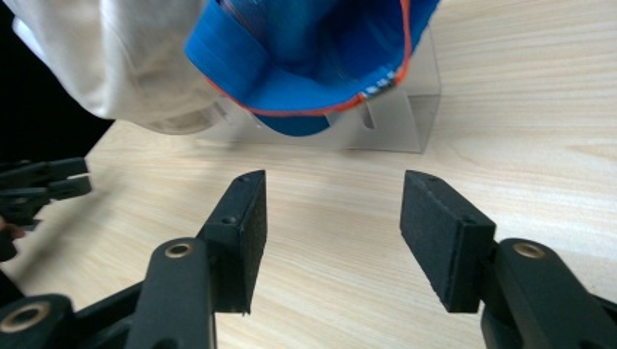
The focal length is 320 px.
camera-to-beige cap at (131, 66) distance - 21 centimetres
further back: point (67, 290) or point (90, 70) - Point (67, 290)
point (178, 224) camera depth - 33 centimetres
